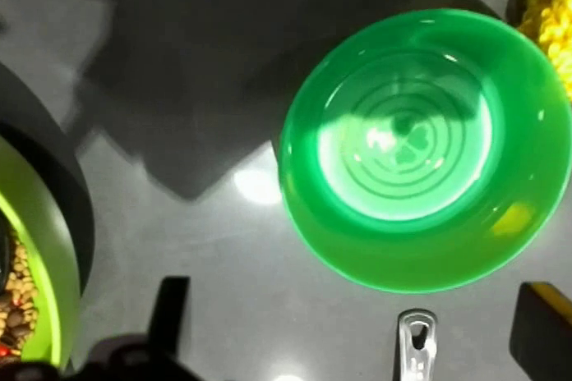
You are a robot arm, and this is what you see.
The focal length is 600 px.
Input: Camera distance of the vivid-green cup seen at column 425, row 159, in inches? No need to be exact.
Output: About 12 in.
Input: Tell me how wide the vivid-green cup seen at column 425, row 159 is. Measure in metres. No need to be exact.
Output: About 0.12 m.
